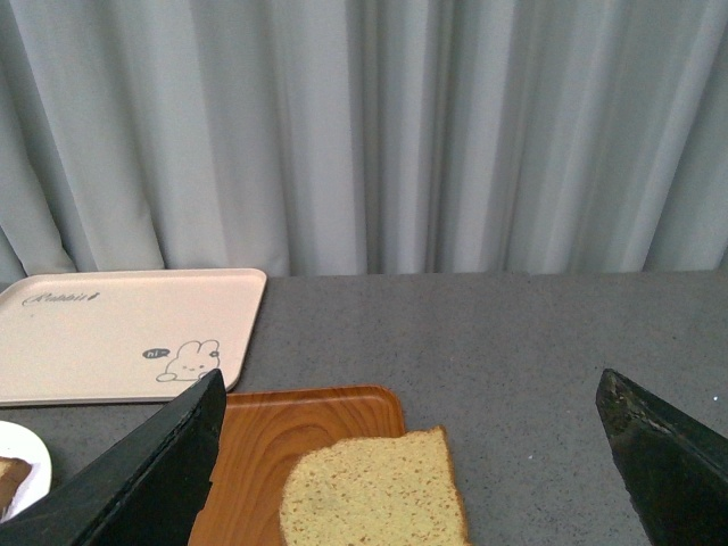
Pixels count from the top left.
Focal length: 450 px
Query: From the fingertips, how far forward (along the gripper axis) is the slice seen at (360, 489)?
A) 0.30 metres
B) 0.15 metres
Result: B
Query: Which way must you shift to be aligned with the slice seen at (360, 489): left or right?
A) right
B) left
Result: B
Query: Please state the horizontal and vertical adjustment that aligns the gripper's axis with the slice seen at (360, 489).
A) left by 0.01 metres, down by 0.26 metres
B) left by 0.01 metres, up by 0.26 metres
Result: A
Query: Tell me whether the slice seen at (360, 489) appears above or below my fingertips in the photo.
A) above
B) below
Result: B
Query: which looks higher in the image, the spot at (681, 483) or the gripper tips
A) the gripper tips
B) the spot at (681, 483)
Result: A
